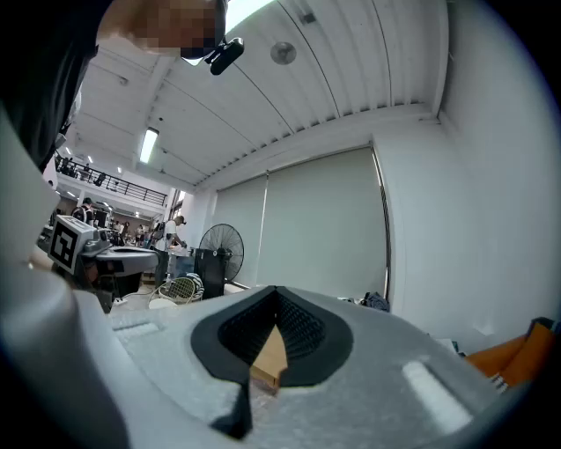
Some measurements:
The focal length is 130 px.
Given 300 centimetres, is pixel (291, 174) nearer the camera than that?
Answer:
Yes
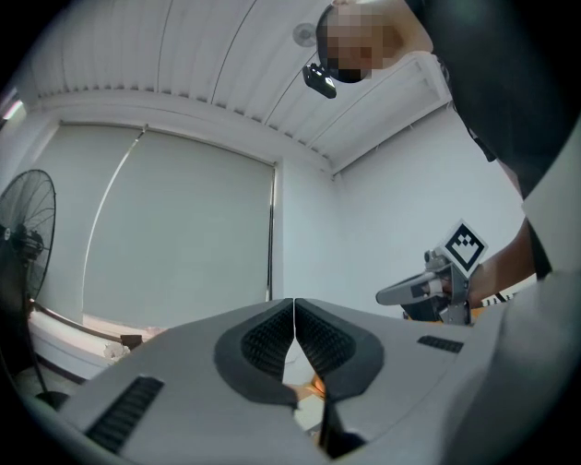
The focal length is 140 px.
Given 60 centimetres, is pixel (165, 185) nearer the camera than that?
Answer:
No
